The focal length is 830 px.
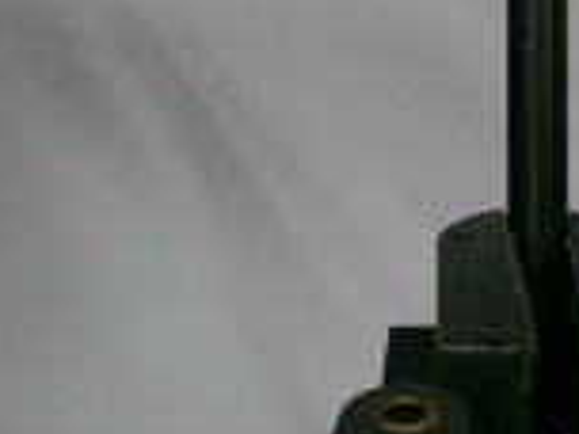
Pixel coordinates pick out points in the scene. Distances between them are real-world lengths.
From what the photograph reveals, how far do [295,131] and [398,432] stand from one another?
0.621ft

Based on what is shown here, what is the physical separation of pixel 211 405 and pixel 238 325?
22mm

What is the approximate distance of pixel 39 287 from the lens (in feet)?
0.72

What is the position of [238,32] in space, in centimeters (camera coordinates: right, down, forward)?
(-1.5, -6.1, 28.4)

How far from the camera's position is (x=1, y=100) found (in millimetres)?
267

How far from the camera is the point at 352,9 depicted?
290 mm

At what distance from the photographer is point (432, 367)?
0.08 m

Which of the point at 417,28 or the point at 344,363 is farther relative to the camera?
the point at 417,28

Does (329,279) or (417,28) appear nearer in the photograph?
(329,279)

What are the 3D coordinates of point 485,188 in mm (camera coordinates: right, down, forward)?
(56, -8, 231)

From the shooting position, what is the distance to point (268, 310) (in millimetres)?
210

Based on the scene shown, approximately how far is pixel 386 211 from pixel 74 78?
109 mm

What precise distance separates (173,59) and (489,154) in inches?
4.16

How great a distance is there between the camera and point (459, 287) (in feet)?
0.27

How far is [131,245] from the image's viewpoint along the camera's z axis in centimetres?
22.7

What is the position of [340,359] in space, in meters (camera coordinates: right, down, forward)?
(0.013, 0.034, 0.199)

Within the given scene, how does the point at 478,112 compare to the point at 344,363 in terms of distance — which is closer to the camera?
the point at 344,363

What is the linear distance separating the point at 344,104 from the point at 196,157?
1.88 inches

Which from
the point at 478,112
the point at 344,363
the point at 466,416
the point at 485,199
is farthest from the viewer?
the point at 478,112

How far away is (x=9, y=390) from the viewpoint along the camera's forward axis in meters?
0.20

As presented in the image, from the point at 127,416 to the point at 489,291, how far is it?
131 mm

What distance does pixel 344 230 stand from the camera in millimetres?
225

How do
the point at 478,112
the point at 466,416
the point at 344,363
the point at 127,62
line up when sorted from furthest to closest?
the point at 127,62 → the point at 478,112 → the point at 344,363 → the point at 466,416
